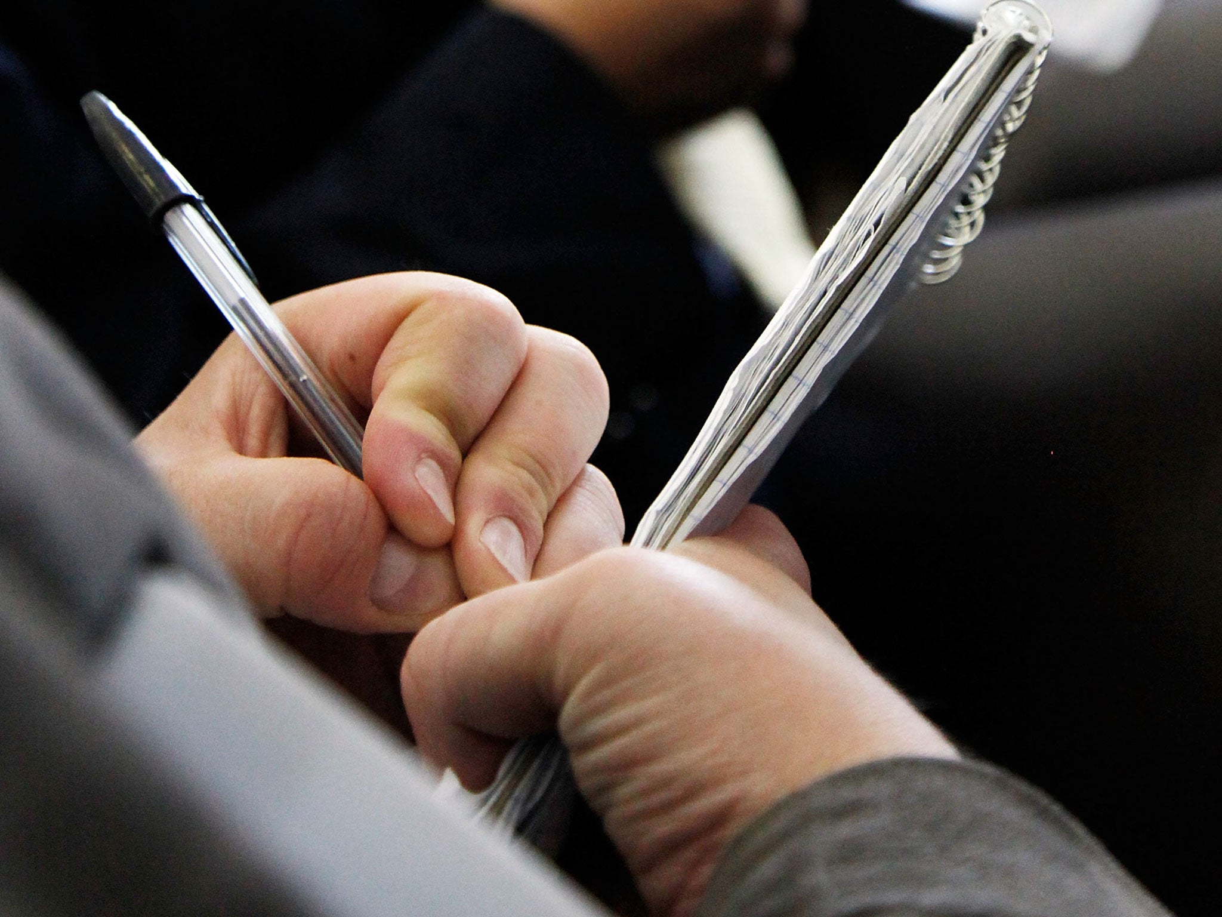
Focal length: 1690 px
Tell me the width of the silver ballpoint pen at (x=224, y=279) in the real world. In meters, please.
0.008 meters.
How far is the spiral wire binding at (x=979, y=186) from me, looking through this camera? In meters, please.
0.309 meters.
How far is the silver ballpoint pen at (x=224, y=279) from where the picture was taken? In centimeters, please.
31.5 centimeters.
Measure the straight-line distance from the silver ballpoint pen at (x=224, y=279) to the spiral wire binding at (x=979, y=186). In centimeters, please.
14.1 centimeters.
